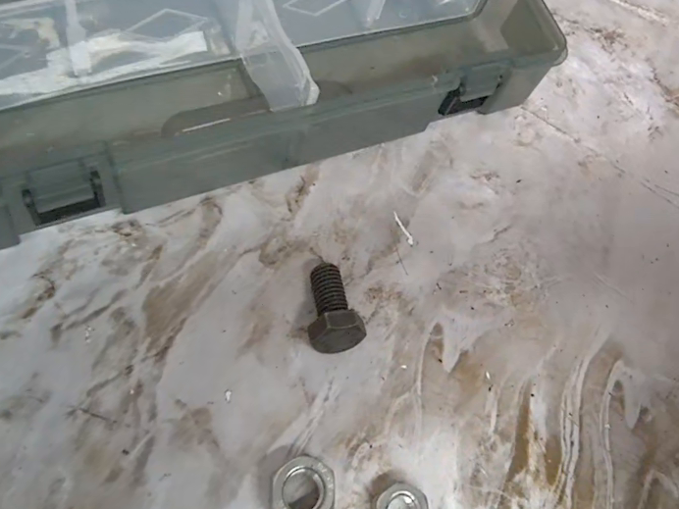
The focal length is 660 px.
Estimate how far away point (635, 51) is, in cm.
42.5
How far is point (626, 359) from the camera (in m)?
0.329
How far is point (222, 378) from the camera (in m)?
0.268
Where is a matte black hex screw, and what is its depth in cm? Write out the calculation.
Pixel: (339, 331)
Endpoints: (309, 275), (345, 350)
Size in pixels = √((345 − 309)² + (350 − 275)²) = 83 px
Actual size ≈ 3.5 cm
Depth = focal length × actual size ÷ size in pixels = 660 × 3.5 ÷ 83 = 27.8 cm
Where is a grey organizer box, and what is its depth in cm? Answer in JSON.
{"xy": [136, 17], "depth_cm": 27.4}
